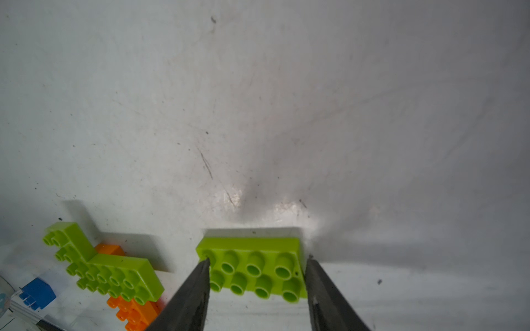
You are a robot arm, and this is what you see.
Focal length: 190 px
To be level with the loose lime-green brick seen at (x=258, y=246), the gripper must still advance 0.009m.
